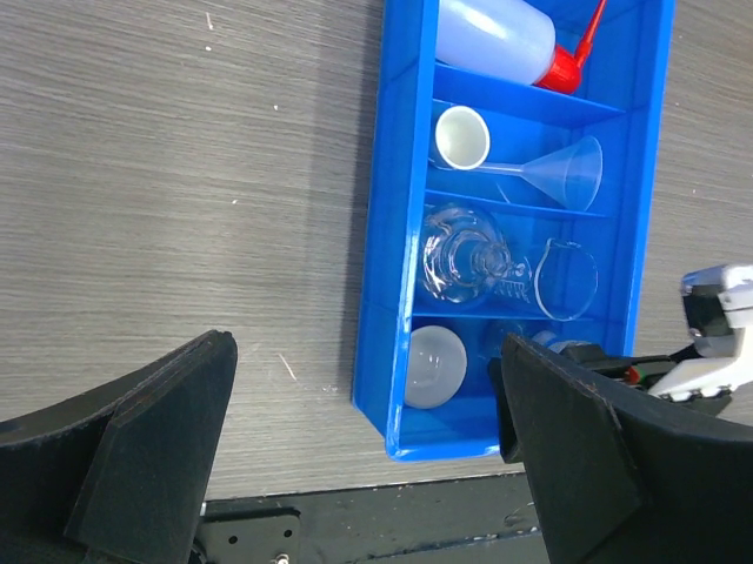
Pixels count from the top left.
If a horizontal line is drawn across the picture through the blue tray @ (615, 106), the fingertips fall below it.
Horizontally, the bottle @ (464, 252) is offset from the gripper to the right.
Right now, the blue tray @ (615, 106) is 32.9 centimeters from the gripper tips.
